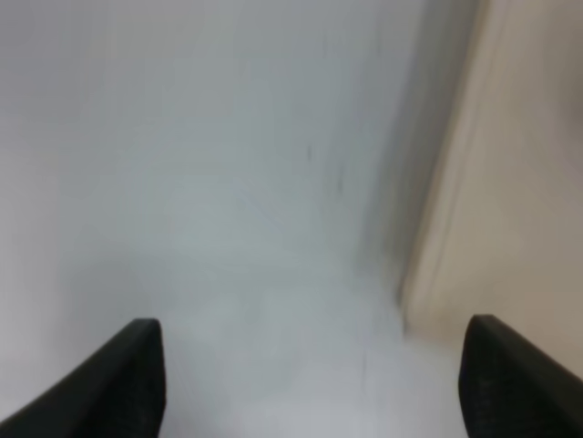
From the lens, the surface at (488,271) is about 31.9 cm away.
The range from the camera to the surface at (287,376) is 34.1 cm.
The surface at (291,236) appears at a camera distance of 32.0 cm.
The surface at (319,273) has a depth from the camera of 32.5 cm.
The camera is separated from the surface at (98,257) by 32.3 cm.
